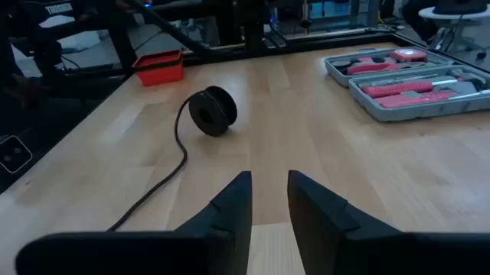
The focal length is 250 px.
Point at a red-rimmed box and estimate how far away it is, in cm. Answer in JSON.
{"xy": [158, 68], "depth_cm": 59.3}
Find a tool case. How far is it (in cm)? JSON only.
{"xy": [436, 59], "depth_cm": 47.1}
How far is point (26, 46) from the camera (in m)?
0.670
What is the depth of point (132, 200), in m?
0.289
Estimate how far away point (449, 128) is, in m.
0.326
